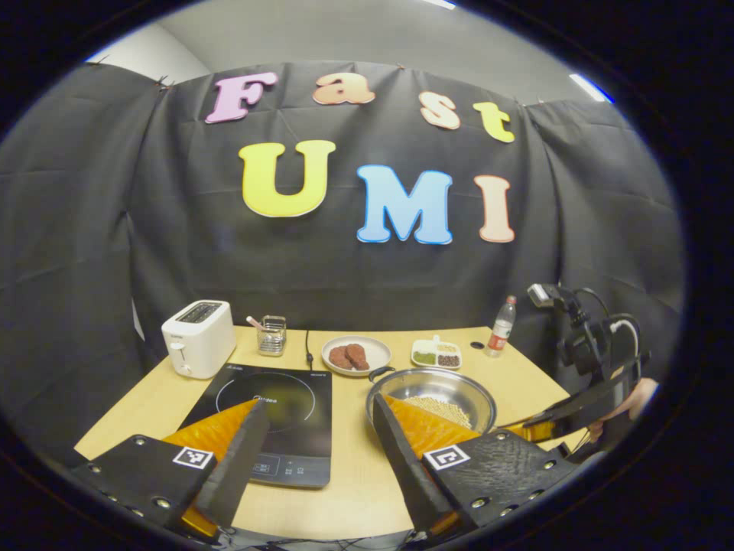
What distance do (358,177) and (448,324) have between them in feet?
2.500

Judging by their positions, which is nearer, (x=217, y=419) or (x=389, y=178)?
(x=217, y=419)

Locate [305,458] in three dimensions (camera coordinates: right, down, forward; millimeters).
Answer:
(-82, 342, 286)

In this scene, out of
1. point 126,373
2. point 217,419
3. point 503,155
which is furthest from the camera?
point 503,155

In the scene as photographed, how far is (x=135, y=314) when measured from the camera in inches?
28.47

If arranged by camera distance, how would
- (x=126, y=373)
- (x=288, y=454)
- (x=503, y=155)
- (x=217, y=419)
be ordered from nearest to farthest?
(x=217, y=419), (x=288, y=454), (x=126, y=373), (x=503, y=155)

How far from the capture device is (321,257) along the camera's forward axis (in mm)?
872

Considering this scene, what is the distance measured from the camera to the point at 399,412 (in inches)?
5.08

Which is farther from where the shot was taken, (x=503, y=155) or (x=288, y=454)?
(x=503, y=155)

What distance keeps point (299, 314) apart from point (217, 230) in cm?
48.6

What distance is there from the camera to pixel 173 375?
46.1 centimetres

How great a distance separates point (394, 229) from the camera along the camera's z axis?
2.923 feet

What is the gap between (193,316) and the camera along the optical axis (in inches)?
20.52

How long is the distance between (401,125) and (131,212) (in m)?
1.225

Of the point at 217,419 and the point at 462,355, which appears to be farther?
the point at 462,355

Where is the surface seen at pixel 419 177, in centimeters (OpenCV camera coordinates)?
(21.5, -41.9, 85.7)

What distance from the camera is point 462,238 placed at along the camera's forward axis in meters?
0.939

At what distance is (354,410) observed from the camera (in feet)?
1.584

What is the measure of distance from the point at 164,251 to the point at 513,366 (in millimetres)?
1401

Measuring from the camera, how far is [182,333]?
0.445m

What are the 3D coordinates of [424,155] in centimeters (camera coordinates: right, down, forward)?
(24.9, -52.8, 84.1)

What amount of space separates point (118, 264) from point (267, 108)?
0.942 metres

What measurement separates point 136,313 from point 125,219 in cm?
51.0
